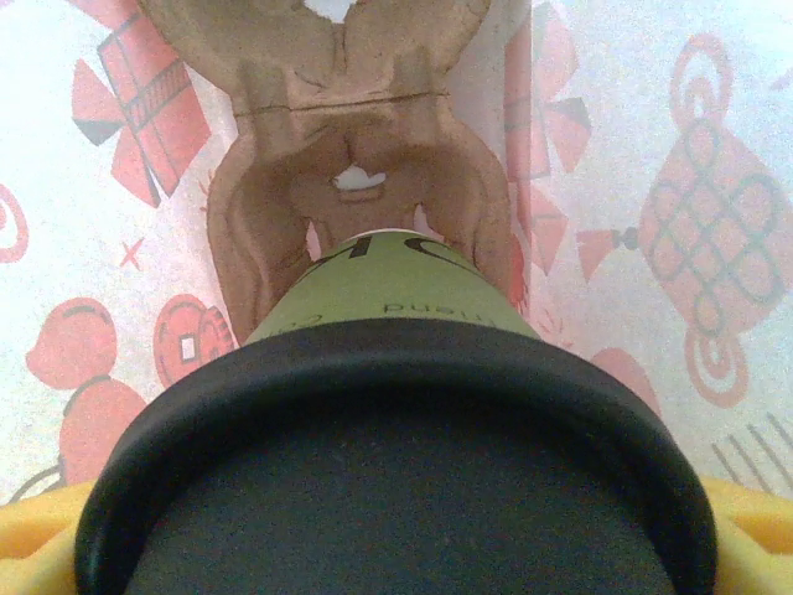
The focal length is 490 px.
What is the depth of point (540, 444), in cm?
6.2
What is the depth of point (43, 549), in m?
0.062
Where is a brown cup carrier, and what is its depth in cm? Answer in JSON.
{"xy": [331, 98], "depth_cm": 14.4}
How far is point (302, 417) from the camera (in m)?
0.061
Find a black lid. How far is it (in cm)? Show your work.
Location: (522, 428)
Endpoints: (112, 456), (682, 456)
Size in pixels = 682 − 112 = 570 px
True size ≈ 7.3 cm
Depth = focal length × true size / size in pixels = 490 × 7.3 / 570 = 6.3 cm
